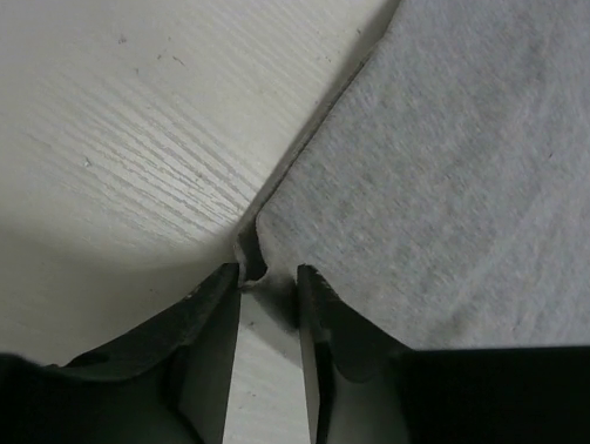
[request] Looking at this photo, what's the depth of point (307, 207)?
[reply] 17.0cm.
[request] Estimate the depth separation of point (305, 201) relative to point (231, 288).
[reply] 3.3cm.
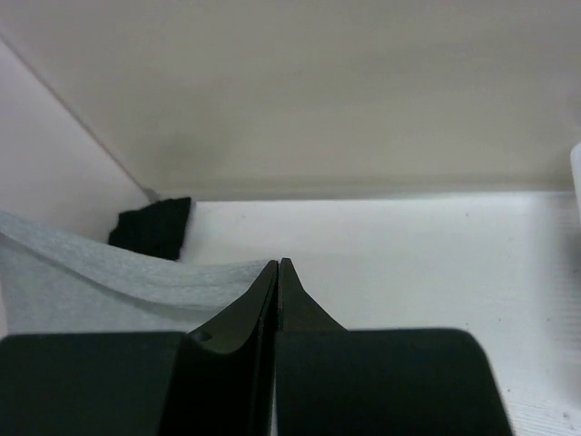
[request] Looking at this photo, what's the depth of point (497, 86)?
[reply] 49.0cm.
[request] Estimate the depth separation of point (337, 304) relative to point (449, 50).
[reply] 14.3cm.
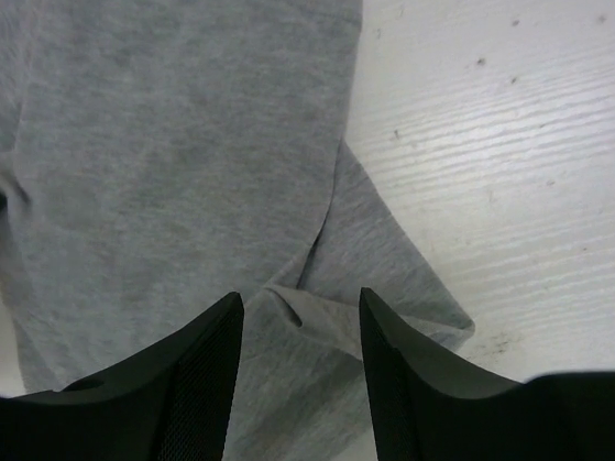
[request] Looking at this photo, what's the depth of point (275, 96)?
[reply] 19.6cm.
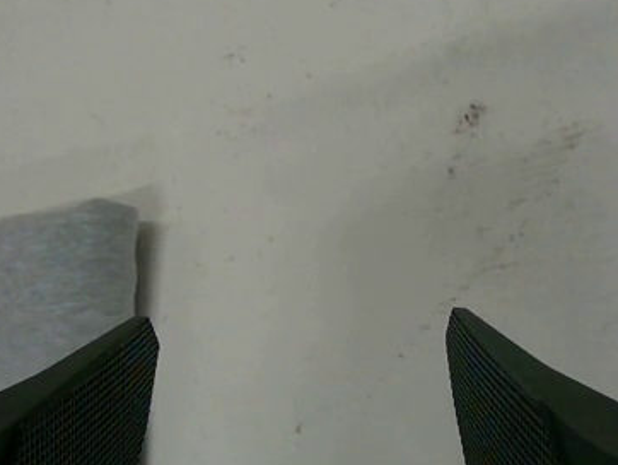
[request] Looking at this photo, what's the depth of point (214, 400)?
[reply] 25.1cm.
